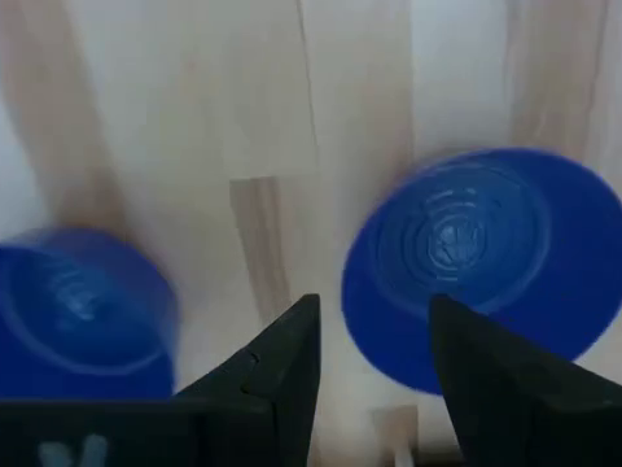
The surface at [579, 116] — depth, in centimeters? 17.7 centimetres.
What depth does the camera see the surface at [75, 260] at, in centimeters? 18.6 centimetres.
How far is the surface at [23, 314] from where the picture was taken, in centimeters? 23.3 centimetres.
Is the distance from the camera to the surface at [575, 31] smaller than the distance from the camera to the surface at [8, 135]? Yes.
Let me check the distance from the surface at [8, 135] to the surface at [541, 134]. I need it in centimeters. 23.7 centimetres.
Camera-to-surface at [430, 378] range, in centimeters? 20.2 centimetres.
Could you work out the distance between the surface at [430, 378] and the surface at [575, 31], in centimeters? 16.4 centimetres.
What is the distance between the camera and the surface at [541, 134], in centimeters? 18.1 centimetres.
